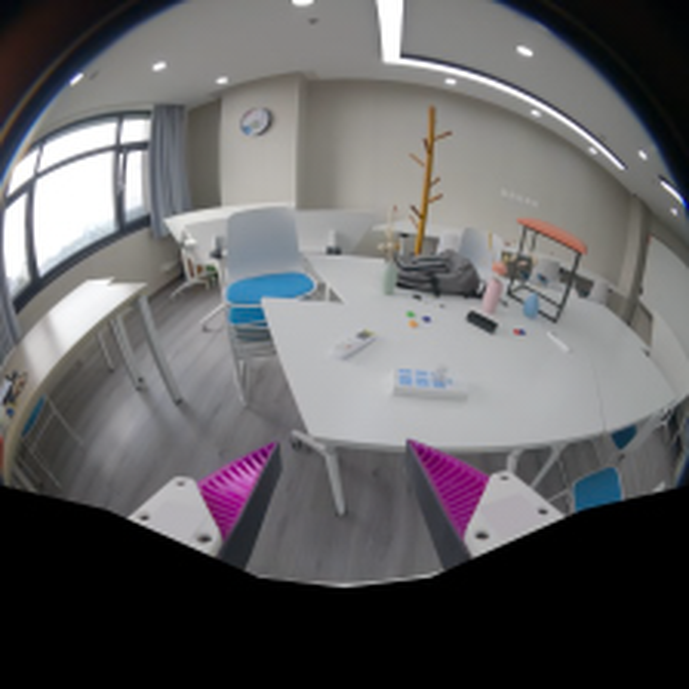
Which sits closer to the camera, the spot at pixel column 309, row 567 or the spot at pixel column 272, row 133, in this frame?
spot at pixel column 309, row 567

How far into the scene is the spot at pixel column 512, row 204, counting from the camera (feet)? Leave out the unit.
8.3

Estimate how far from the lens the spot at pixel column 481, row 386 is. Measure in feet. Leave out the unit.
2.3

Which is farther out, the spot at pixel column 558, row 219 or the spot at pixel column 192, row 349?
spot at pixel column 558, row 219

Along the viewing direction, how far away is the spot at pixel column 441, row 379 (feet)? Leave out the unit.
2.3

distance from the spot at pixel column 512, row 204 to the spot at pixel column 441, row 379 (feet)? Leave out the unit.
10.4

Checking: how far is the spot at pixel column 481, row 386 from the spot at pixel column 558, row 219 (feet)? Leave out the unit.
11.5

